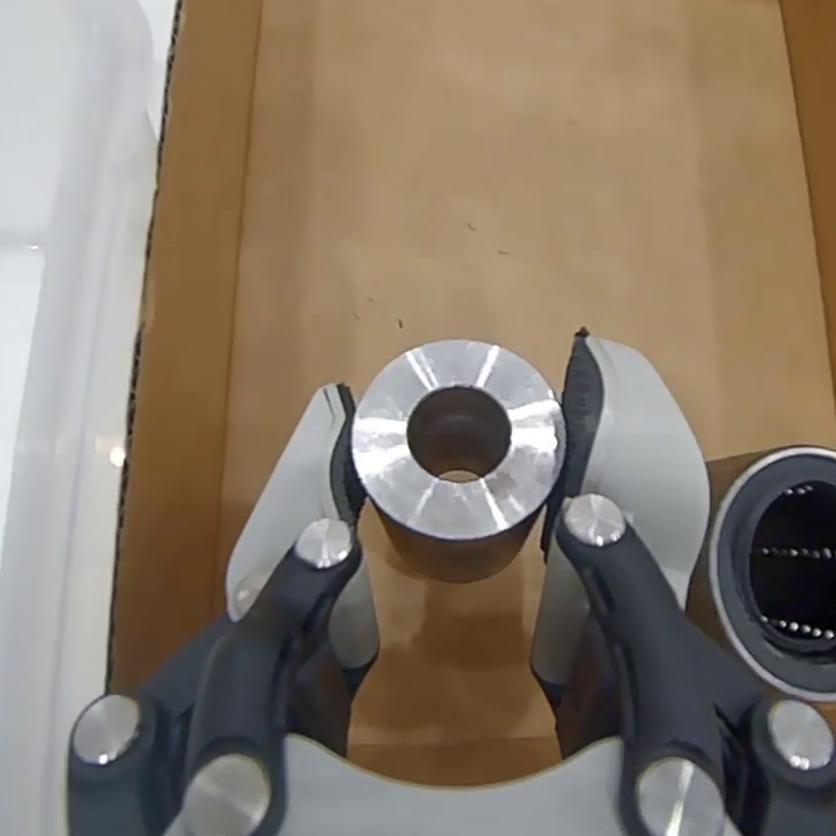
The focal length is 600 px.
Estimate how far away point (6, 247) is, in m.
0.17
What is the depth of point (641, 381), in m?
0.11
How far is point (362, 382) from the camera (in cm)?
18.2
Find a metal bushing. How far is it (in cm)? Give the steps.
Position in the image: (402, 488)
Opposite edges: (372, 501), (559, 408)
Apparent span = sqrt((559 - 372)^2 + (501 - 408)^2) = 209 px
Physical span: about 3.6 cm
Distance from the camera = focal length * physical span / apparent span = 600 * 3.6 / 209 = 10.3 cm
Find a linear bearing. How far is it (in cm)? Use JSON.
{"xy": [810, 568], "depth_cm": 13.9}
